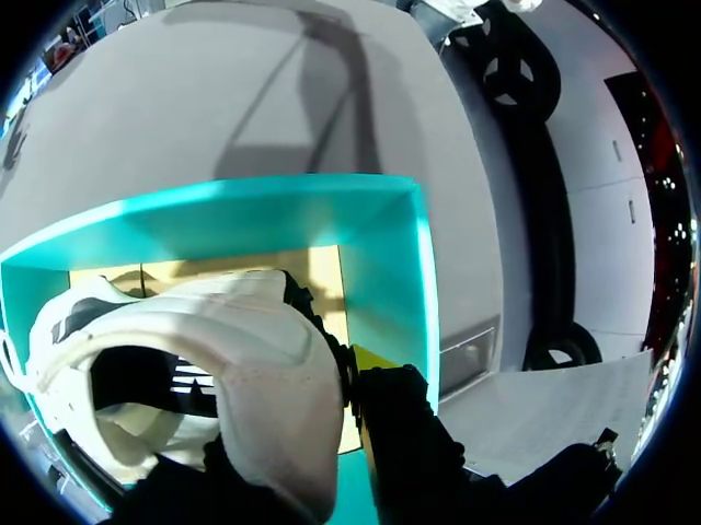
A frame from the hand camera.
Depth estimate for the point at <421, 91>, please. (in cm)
29.7 cm
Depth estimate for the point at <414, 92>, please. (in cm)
29.2 cm
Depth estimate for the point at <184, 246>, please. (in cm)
14.6 cm
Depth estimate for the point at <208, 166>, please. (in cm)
20.4 cm
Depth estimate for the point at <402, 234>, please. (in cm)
12.3 cm
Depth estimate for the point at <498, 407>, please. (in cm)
20.7 cm
